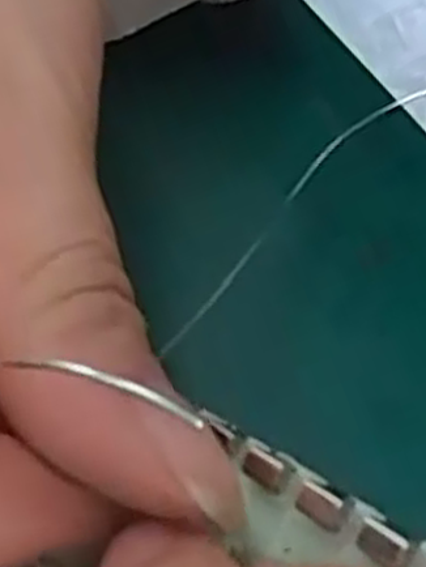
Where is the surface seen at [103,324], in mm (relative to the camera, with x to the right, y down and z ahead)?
(-12, 5, 107)

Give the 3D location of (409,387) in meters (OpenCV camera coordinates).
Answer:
(0.043, 0.022, 0.219)

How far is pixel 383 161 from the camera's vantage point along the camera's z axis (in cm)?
25.6

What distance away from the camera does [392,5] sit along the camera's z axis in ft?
2.493

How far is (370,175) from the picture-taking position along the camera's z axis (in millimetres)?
252

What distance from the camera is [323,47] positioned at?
0.291 metres

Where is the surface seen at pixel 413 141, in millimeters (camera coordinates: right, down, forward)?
(54, -38, 261)

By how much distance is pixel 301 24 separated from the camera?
0.951ft

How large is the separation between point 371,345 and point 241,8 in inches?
4.54

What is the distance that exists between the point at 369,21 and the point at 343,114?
50.8 cm

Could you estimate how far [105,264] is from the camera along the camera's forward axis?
11.1cm

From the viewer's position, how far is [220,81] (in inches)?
11.04

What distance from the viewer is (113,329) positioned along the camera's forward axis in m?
0.108

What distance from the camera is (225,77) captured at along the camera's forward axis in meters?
0.281
